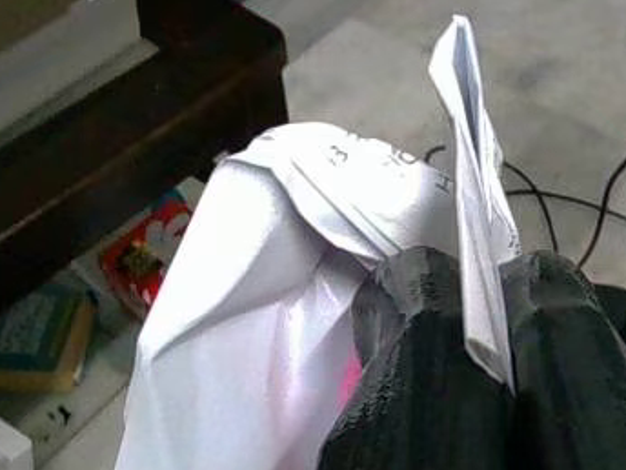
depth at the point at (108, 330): 89.0 centimeters
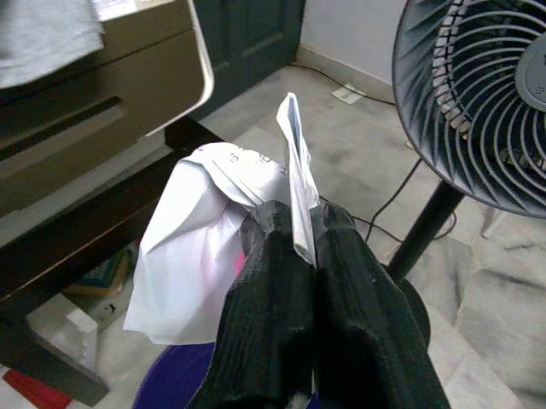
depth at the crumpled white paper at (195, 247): 11.6 centimeters
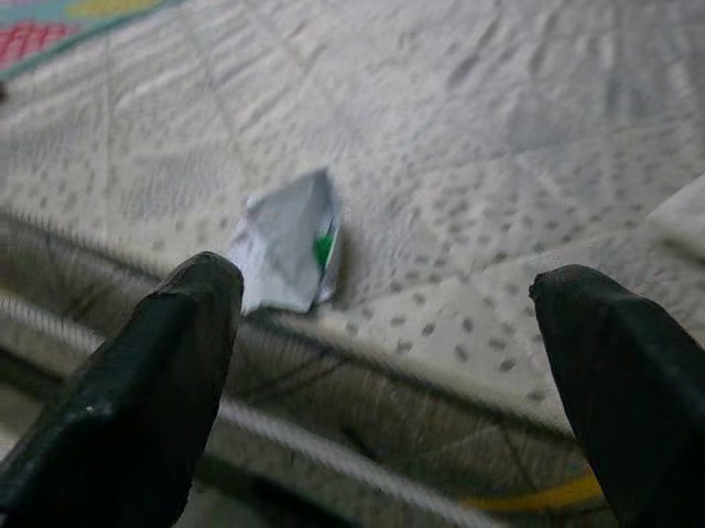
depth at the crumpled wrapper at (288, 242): 25.3 centimeters
